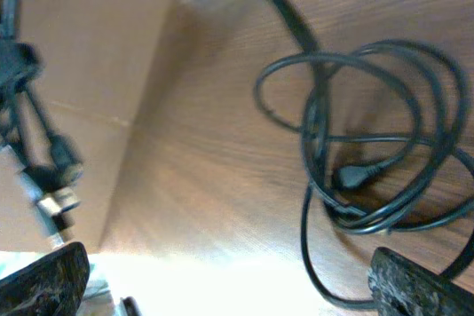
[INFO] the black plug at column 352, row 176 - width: 2 cm
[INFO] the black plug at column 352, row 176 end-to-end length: 4 cm
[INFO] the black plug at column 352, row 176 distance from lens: 23 cm
